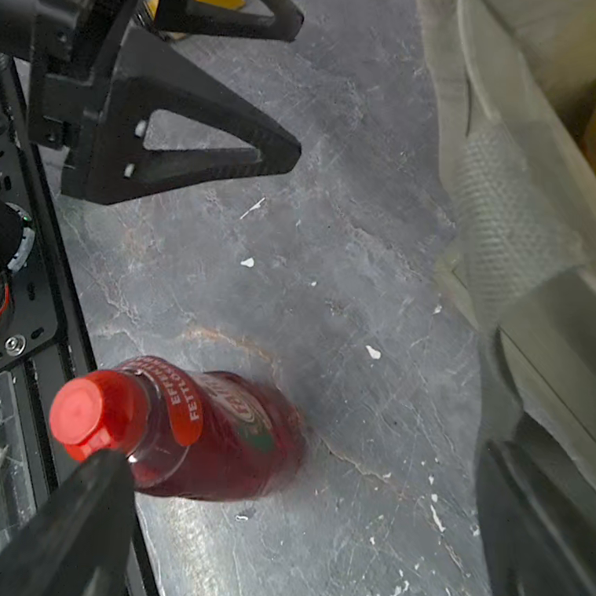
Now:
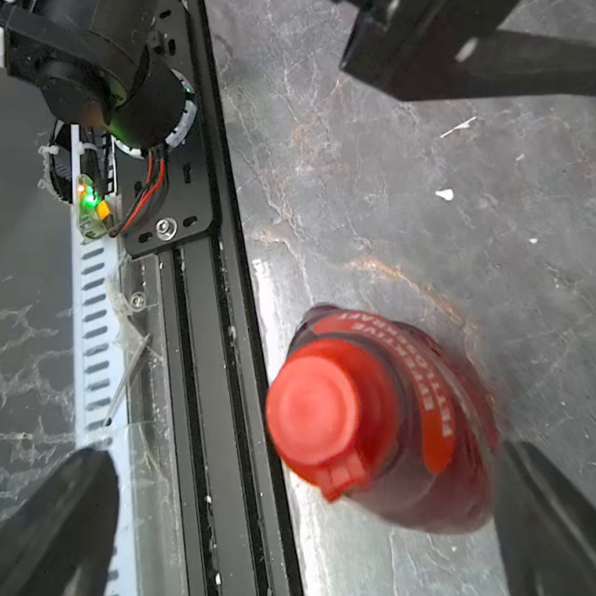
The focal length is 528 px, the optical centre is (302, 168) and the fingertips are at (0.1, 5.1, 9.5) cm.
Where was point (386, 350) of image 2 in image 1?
[146, 373]
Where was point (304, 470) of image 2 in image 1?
[76, 449]
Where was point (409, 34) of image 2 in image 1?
[89, 169]
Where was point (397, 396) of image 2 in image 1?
[147, 397]
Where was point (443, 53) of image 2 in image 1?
[116, 174]
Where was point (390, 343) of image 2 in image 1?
[151, 369]
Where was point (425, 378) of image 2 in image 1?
[176, 385]
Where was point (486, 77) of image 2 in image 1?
[153, 181]
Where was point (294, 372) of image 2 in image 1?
[67, 393]
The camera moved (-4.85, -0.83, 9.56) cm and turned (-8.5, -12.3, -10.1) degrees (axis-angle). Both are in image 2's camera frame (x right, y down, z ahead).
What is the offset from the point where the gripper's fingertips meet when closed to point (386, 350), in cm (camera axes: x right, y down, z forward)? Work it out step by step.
Match in image 1: (146, 373)
Lens distortion: small
Without the rotation = (146, 373) rotated by (8.5, 12.3, 10.1) degrees = (243, 263)
Shift in x = 243 - 386 = -143 px
Pixels from centre = 243 - 302 = -59 px
Depth = (focal length * move right - pixels from centre * move ahead) / shift = (528 * (-4.85) - (-59) * 9.56) / (-143) = (-2560.8 - (-564.04)) / (-143) = -1996.76 / (-143) = 14.0 cm
Right of the camera ~ 2.2 cm
Down from the camera ~ 4.5 cm
Offset = (right, down, depth) - fingertips = (2.2, 4.5, 14.0) - (0.1, 5.1, 9.5) = (2.1, -0.6, 4.5) cm
Between the fingers? no
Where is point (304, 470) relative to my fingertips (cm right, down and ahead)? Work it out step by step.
Match in image 1: (76, 449)
Lens distortion: small
Without the rotation = (76, 449) rotated by (8.5, 12.3, 10.1) degrees = (176, 312)
Shift in y = 312 - 470 = -158 px
Pixels from centre = 312 - 168 = 144 px
Depth = (focal length * move down - pixels from centre * move ahead) / shift = (528 * (-0.83) - 144 * 9.56) / (-158) = (-438.24 - 1376.64) / (-158) = -1814.88 / (-158) = 11.5 cm
Right of the camera ~ 0.0 cm
Down from the camera ~ 6.1 cm
Offset = (right, down, depth) - fingertips = (0.0, 6.1, 11.5) - (0.1, 5.1, 9.5) = (-0.1, 1.0, 2.0) cm
Between the fingers? no
